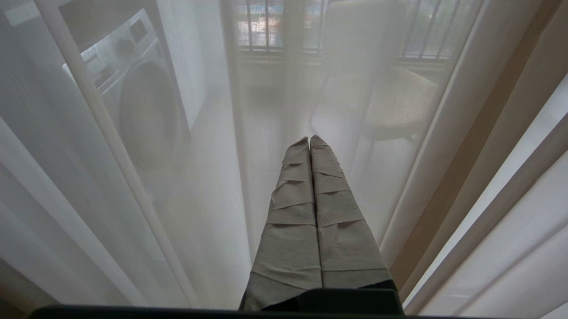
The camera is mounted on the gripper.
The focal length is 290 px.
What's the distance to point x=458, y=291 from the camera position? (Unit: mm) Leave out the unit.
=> 700
